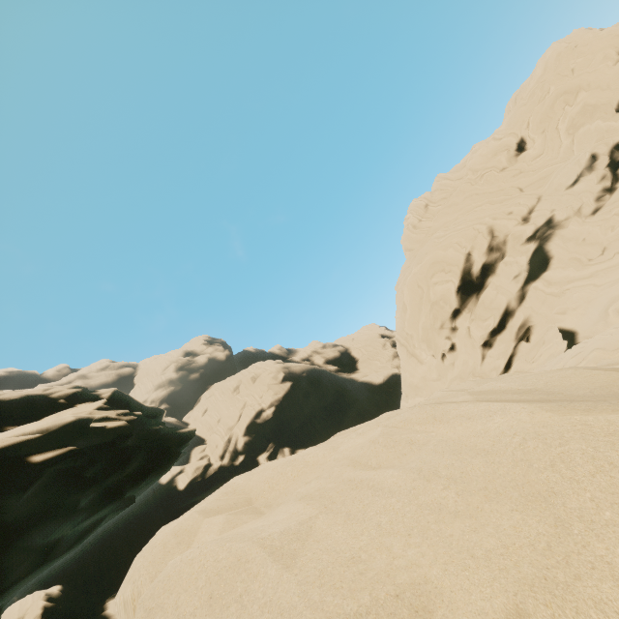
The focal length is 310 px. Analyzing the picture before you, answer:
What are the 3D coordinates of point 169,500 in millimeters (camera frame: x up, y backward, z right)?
(-29239, -47375, -21393)

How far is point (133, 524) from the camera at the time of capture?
42938 mm

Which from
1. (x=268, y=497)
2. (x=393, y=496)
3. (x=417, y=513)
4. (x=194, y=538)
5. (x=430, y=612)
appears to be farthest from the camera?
(x=268, y=497)

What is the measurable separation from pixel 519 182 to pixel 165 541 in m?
46.6

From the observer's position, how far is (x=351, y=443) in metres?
2.61

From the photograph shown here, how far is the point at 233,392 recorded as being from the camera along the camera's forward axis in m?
66.2

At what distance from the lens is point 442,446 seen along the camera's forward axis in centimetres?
182

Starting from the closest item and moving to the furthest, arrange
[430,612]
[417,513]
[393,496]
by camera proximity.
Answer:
[430,612] → [417,513] → [393,496]

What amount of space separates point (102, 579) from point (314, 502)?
50267 mm

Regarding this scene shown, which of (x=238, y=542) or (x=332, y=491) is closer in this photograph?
(x=238, y=542)

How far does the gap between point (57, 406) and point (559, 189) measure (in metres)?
43.4

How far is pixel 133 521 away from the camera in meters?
43.3

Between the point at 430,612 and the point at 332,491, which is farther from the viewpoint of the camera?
the point at 332,491

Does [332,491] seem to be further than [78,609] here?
No

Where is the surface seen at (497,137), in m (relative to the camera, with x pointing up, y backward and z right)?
(22.81, -41.12, 25.00)

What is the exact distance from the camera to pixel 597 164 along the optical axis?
1150 inches

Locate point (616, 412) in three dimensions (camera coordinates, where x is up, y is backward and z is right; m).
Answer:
(-0.47, -1.42, 1.41)

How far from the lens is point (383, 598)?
1105 mm

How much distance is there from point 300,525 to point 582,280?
1375 inches

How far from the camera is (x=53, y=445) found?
9.37 meters

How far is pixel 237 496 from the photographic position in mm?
2955

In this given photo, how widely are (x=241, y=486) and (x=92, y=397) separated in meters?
16.3

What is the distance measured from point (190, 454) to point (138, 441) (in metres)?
51.2
